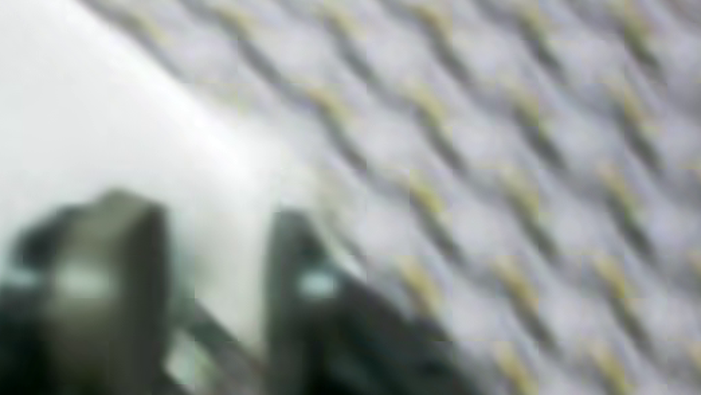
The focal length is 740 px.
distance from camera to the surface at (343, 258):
0.204 meters
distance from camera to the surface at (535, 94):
0.226 meters
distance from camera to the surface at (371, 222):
0.207 meters
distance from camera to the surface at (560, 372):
0.212 meters
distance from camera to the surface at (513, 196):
0.219 meters
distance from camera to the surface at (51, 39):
0.197 meters
